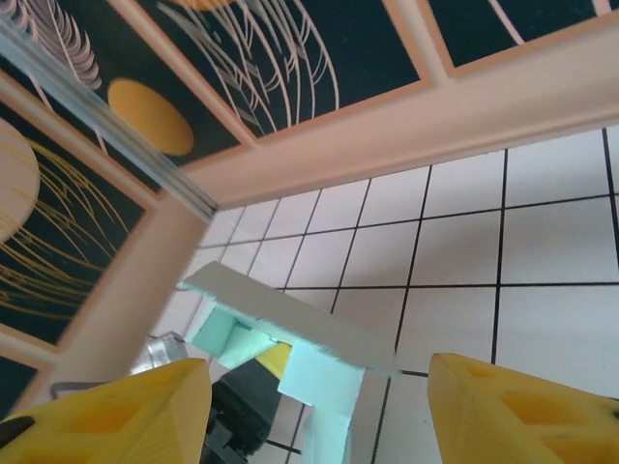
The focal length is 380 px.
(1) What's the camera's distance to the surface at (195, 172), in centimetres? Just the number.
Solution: 83.9
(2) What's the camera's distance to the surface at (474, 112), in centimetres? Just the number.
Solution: 49.7
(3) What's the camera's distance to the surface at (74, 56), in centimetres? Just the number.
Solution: 65.6
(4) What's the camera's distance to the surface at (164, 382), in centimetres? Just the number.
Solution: 7.7
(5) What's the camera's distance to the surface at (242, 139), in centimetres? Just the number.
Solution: 69.5
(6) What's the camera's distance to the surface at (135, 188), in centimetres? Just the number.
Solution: 80.6
